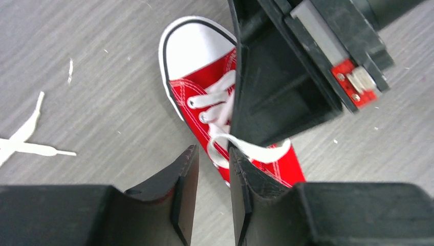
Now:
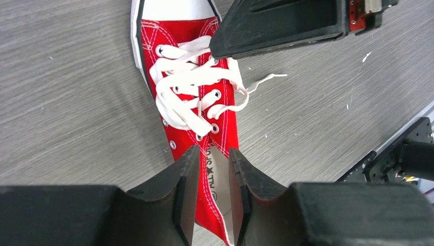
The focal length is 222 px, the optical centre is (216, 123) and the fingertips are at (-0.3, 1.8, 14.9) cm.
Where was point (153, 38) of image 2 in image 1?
[182, 94]
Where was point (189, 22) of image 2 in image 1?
[210, 65]
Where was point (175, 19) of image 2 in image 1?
[197, 68]
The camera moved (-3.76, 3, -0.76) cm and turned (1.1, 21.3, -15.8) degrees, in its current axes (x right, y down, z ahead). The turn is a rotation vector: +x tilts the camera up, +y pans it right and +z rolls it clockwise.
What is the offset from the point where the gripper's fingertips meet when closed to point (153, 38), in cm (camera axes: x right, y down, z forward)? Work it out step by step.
Match in image 1: (182, 94)
Lens distortion: small
With the camera's turn undone = (182, 94) rotated by (-1.1, -21.3, 15.8) degrees = (100, 73)
Shift in x = 100 − 153 = -53 px
Pixels from centre = 100 − 216 = -116 px
Depth = (focal length × move right − pixels from centre × move ahead) / shift = (222 × (-3.76) − (-116) × (-0.76)) / (-53) = (-834.72 − 88.16) / (-53) = -922.88 / (-53) = 17.4 cm
Right of the camera = (x − centre x) × depth / focal length = (153 − 216) × 17.4 / 222 = -4.9 cm
Down from the camera = (y − centre y) × depth / focal length = (38 − 123) × 17.4 / 222 = -6.7 cm
From the fingertips = (right, down, depth) − fingertips = (-4.9, -6.7, 17.4) − (-0.3, 1.8, 14.9) = (-4.6, -8.5, 2.5) cm
Would the fingertips close on that exact spot? no
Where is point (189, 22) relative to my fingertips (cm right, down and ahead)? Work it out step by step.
Match in image 1: (210, 65)
Lens distortion: small
With the camera's turn undone = (210, 65) rotated by (-1.1, -21.3, 15.8) degrees = (141, 54)
Shift in x = 141 − 189 = -48 px
Pixels from centre = 141 − 216 = -75 px
Depth = (focal length × move right − pixels from centre × move ahead) / shift = (222 × (-3.76) − (-75) × (-0.76)) / (-48) = (-834.72 − 57) / (-48) = -891.72 / (-48) = 18.6 cm
Right of the camera = (x − centre x) × depth / focal length = (189 − 216) × 18.6 / 222 = -2.3 cm
Down from the camera = (y − centre y) × depth / focal length = (22 − 123) × 18.6 / 222 = -8.5 cm
From the fingertips = (right, down, depth) − fingertips = (-2.3, -8.5, 18.6) − (-0.3, 1.8, 14.9) = (-2.0, -10.3, 3.7) cm
Would the fingertips close on that exact spot? no
